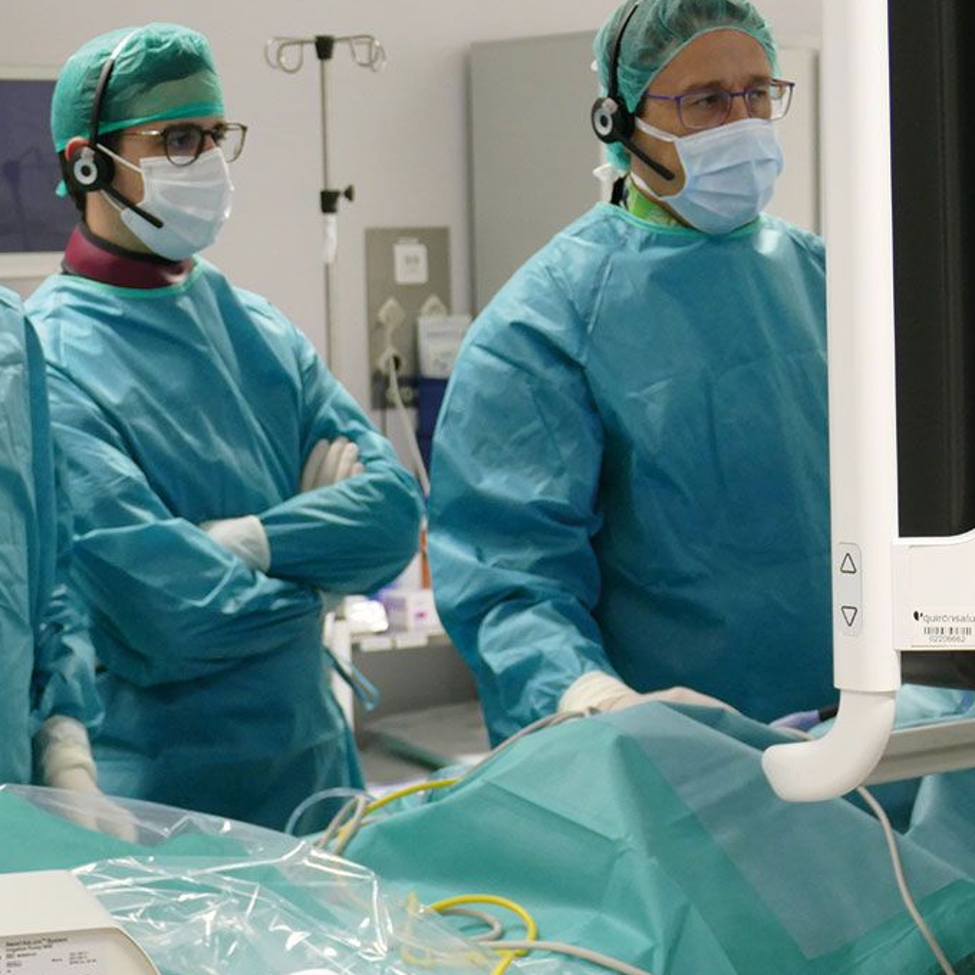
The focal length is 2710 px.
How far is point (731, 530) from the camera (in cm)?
317.2
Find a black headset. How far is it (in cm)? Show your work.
Location: (94, 155)
Edge pixels: (106, 198), (112, 46)
Apparent size = sqrt((112 - 106)^2 + (198 - 46)^2) = 152 px
Physical size ≈ 19.0 cm
Depth = focal length * physical size / apparent size = 2710 * 19.0 / 152 = 338.8 cm
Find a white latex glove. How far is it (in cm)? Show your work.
Location: (625, 695)
Edge pixels: (560, 694), (733, 708)
Apparent size = sqrt((733 - 560)^2 + (708 - 694)^2) = 174 px
Physical size ≈ 18.6 cm
Depth = focal length * physical size / apparent size = 2710 * 18.6 / 174 = 289.7 cm
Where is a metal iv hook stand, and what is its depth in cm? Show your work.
Location: (328, 191)
Edge pixels: (325, 33), (332, 366)
Apparent size = sqrt((332 - 325)^2 + (366 - 33)^2) = 333 px
Physical size ≈ 61.1 cm
Depth = focal length * physical size / apparent size = 2710 * 61.1 / 333 = 497.2 cm
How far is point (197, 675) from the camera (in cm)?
332.4
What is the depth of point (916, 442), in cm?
198.4
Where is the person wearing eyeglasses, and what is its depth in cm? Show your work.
Location: (201, 451)
Edge pixels: (125, 30), (263, 823)
Apparent size = sqrt((263 - 125)^2 + (823 - 30)^2) = 805 px
Physical size ≈ 99.9 cm
Depth = focal length * physical size / apparent size = 2710 * 99.9 / 805 = 336.3 cm
